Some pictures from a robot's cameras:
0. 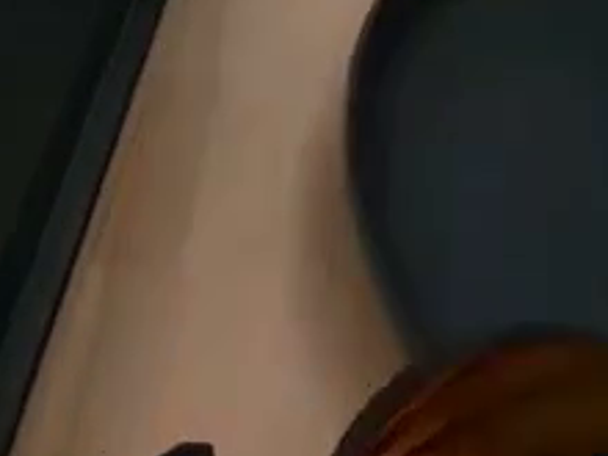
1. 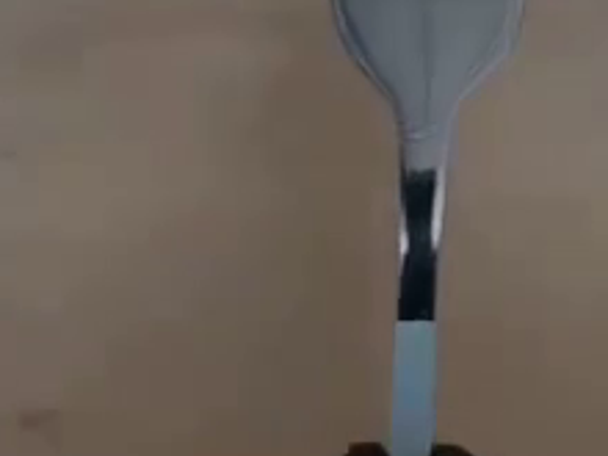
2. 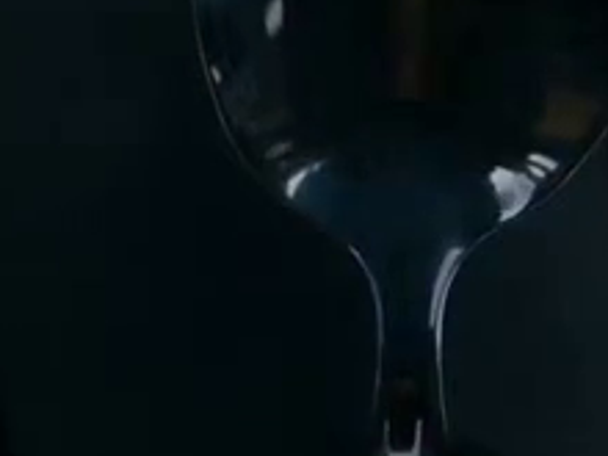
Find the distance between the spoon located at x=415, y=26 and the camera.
approx. 4 inches
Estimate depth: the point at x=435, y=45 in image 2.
approx. 4 inches
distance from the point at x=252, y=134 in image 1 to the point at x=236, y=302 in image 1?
approx. 1 inch
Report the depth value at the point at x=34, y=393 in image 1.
approx. 5 inches
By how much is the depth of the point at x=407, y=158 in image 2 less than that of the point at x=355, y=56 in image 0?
7 inches
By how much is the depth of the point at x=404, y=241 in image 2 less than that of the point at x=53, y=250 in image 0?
6 inches
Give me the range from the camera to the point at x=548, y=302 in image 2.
approx. 5 inches
